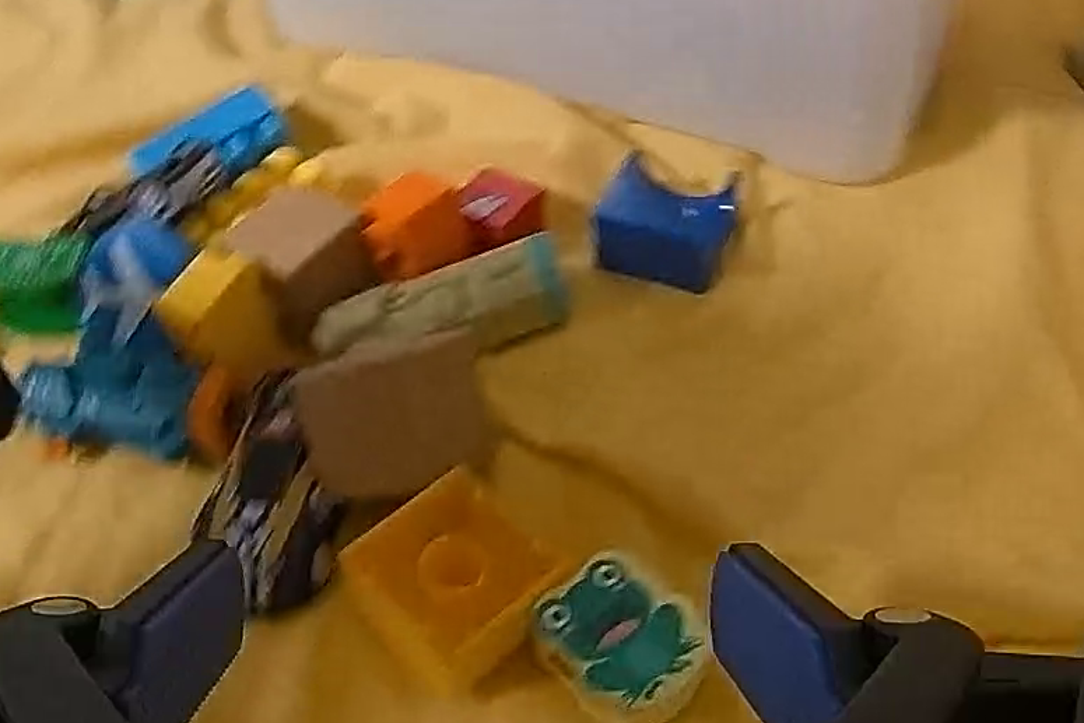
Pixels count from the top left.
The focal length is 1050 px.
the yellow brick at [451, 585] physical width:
4 cm.
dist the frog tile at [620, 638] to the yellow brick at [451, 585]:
3 cm.
